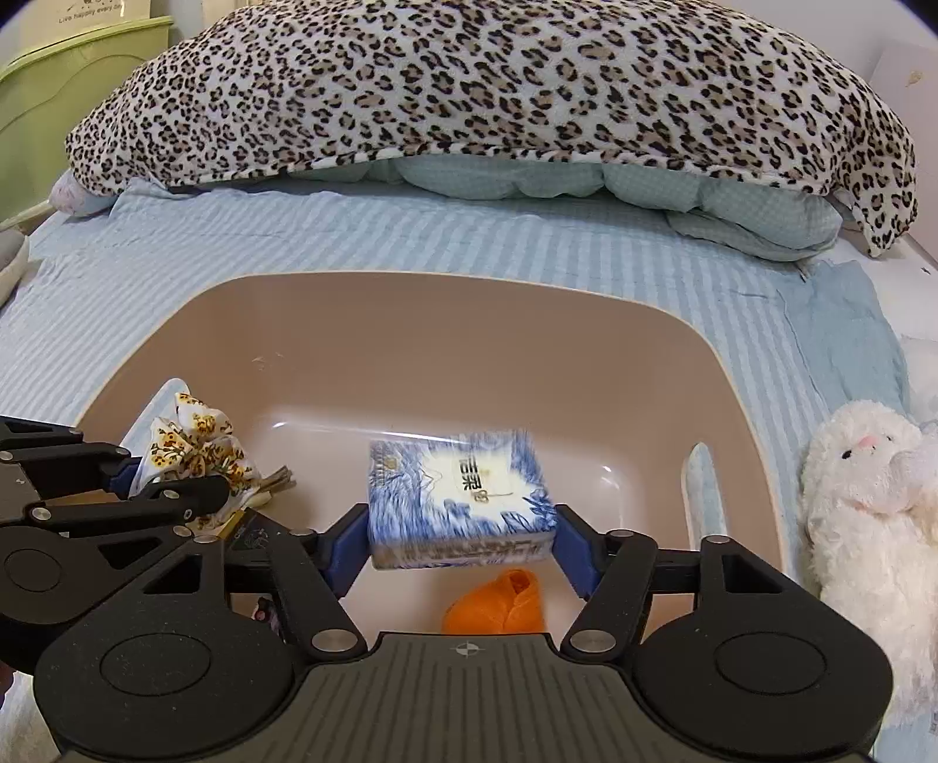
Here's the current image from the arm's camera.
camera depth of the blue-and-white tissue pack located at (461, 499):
0.129 meters
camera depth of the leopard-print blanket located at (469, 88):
0.426 meters
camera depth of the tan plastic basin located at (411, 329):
0.246 meters
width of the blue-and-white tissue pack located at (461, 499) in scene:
0.055 meters
